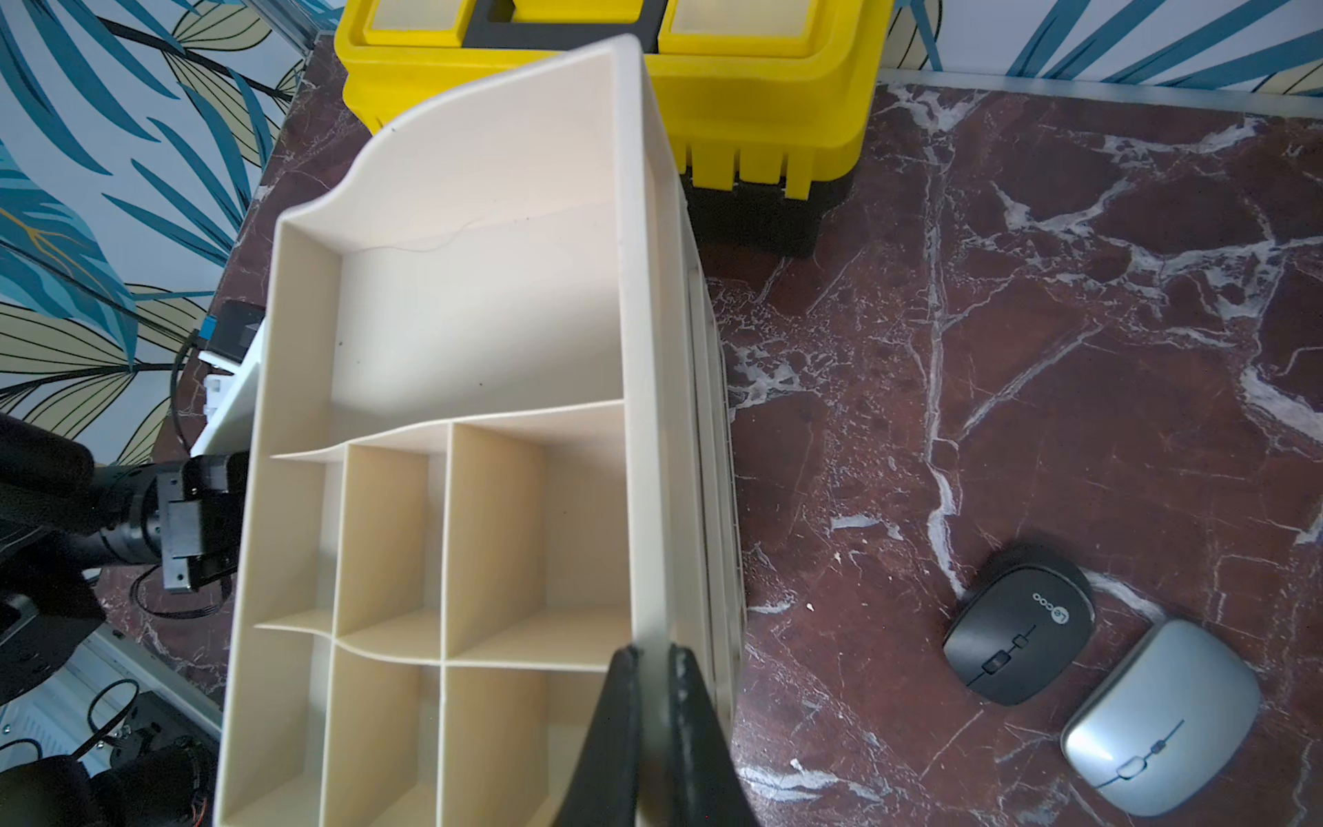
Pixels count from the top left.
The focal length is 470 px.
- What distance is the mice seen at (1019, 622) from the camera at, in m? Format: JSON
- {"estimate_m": 0.292}
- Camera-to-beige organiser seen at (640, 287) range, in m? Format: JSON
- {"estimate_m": 0.100}
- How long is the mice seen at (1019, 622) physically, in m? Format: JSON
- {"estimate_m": 0.101}
